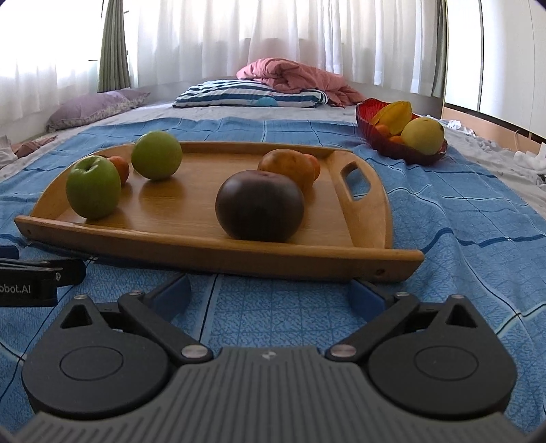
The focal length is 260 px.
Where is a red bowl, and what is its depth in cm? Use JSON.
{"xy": [367, 109], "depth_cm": 49.3}
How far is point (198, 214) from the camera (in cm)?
21.8
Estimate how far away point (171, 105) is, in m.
1.232
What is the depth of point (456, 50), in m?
0.974
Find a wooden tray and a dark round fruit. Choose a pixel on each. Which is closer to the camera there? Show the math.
Wooden tray: pixel (166, 223), depth: about 20.4 cm
Dark round fruit: pixel (258, 205), depth: about 16.0 cm
Depths: 16.0 < 20.4
Closer: dark round fruit
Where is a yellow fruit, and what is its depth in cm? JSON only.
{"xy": [423, 134], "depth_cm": 38.0}
